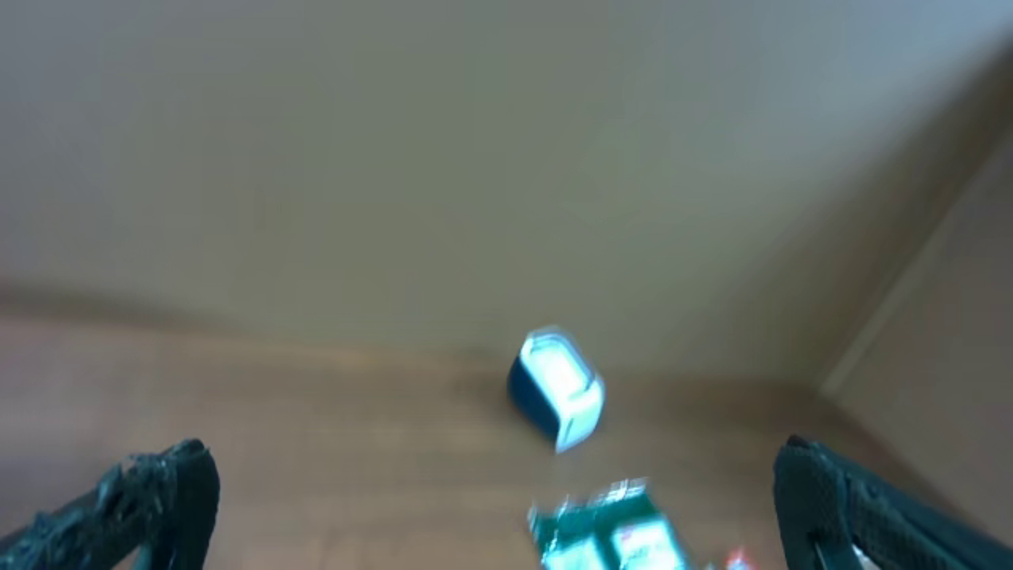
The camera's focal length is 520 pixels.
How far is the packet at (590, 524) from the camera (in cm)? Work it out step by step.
Physical span ≈ 14.2 cm
Endpoints: (531, 524), (670, 524)
Span in the image = 670 - 531 = 139 px
Depth = focal length × physical span / span in the image = 520 × 14.2 / 139 = 53.1 cm
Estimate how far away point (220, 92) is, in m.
0.497
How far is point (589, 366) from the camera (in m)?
0.829
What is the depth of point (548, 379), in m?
0.635
